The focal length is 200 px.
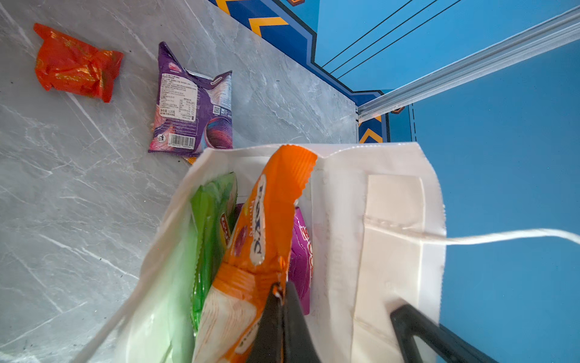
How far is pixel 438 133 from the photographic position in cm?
58.8

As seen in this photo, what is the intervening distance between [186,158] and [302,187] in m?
0.297

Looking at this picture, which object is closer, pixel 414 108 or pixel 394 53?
pixel 394 53

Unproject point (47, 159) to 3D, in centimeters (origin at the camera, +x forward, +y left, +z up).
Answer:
(24.2, 28.0, 2.1)

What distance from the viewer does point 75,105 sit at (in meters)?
0.264

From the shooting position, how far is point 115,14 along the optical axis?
304 mm

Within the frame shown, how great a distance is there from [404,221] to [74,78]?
376mm

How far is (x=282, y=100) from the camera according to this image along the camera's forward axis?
1.631ft

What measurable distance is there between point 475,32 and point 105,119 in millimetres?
754

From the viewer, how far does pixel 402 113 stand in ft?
2.218

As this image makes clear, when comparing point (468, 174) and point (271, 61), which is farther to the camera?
point (468, 174)

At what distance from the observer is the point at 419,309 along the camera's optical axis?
0.439 ft

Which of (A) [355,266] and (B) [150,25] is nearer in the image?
(A) [355,266]

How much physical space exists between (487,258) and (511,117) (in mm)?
315

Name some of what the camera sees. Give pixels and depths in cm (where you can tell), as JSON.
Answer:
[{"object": "crumpled red packet", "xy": [75, 62], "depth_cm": 24.7}, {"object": "green packet", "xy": [213, 214]}, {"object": "magenta packet", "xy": [301, 248]}, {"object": "purple packet", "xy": [191, 107], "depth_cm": 30.7}]

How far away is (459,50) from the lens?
0.514 meters

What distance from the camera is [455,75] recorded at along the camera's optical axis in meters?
0.557

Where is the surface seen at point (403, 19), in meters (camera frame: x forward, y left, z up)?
(0.451, -0.269, 0.328)
